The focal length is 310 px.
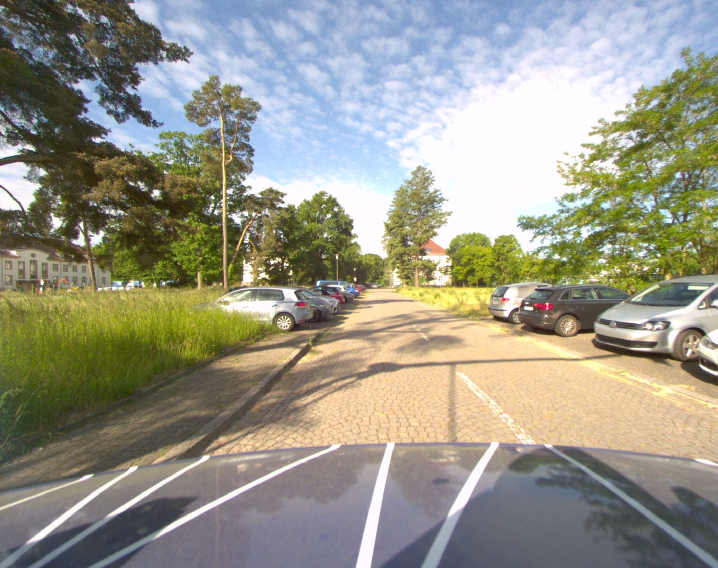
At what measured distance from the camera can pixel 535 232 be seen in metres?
14.0

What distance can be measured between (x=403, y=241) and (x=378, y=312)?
5917cm

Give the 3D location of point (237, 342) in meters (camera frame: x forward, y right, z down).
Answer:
(7.61, -2.80, 1.38)

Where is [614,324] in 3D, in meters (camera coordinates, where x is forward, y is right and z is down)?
(5.92, 5.41, 0.85)

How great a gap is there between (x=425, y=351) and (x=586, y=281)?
28.6 ft

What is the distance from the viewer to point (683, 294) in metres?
6.34

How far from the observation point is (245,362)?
6.53 m

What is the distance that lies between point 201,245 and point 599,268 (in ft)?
199

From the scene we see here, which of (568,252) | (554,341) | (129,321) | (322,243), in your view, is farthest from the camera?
(322,243)

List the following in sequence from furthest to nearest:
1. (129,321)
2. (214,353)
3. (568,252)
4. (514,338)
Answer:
(568,252) → (514,338) → (214,353) → (129,321)

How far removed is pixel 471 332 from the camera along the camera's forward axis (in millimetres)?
9916

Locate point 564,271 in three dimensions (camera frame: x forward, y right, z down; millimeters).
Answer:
(12239, 8823, -529)

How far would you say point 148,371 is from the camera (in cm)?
504

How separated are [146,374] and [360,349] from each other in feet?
14.5

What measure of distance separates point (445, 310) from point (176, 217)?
13866mm

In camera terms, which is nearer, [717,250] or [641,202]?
[641,202]

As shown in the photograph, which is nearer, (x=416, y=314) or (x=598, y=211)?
(x=598, y=211)

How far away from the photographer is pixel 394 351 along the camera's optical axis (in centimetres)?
731

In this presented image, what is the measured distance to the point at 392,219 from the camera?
7410cm

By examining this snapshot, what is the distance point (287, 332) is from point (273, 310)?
0.83 meters

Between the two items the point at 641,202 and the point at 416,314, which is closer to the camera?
the point at 641,202

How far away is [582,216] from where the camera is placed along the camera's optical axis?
11.9 meters

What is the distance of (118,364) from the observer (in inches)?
197
